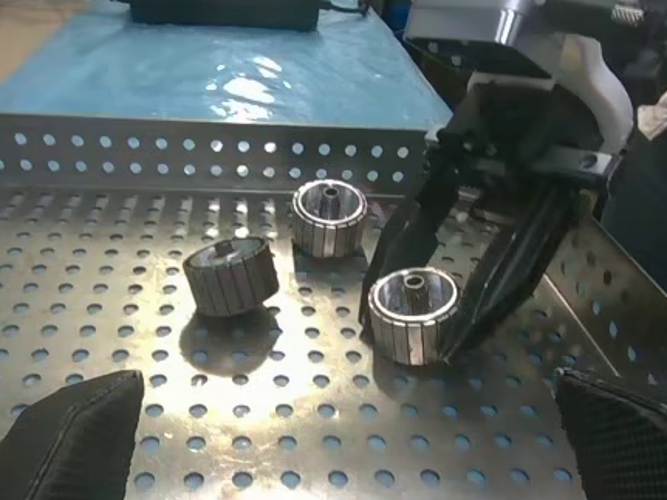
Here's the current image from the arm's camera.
Estimate how far from the lens the metal roller @ <231, 276> is. Round it.
0.24m
What's the grasp width for the metal roller @ <231, 276>? Round it.
0.04m
